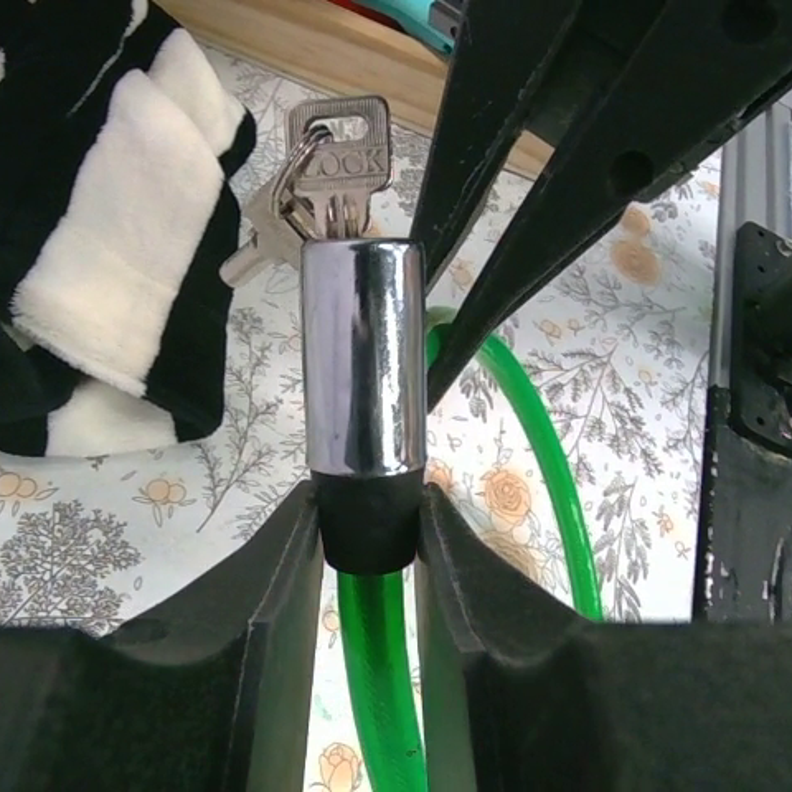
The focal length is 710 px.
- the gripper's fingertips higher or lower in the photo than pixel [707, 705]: higher
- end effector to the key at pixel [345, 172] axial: 30 millimeters
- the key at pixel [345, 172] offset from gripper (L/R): 4 millimeters left
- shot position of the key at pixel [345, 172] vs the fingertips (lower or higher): higher
